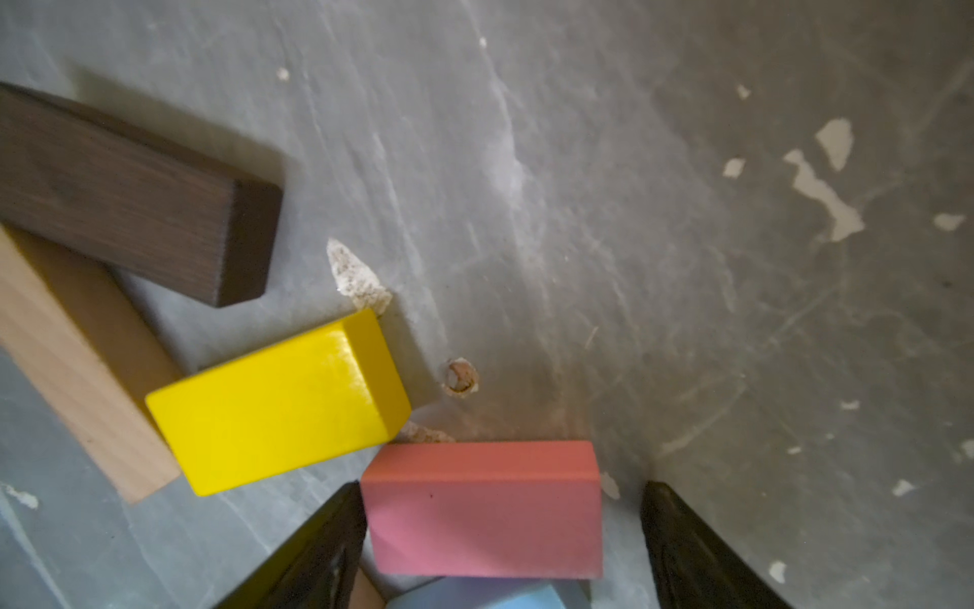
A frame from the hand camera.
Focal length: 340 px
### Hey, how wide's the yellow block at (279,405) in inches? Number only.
1.2

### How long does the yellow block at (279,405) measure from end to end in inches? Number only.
2.4

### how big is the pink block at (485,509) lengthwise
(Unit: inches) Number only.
2.4

